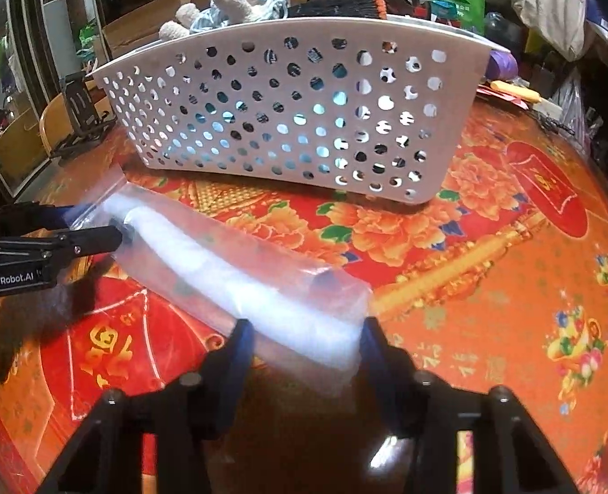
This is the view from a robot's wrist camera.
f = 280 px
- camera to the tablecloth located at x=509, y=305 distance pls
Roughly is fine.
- Depth: 13 cm.
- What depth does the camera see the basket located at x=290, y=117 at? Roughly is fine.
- Around 14 cm.
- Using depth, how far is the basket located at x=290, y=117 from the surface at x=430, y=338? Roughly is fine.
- Estimated: 14 cm.
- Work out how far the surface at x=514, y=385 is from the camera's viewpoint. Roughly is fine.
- Close to 10 cm.
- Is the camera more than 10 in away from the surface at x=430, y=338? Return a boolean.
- False
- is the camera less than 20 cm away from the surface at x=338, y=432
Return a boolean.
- True
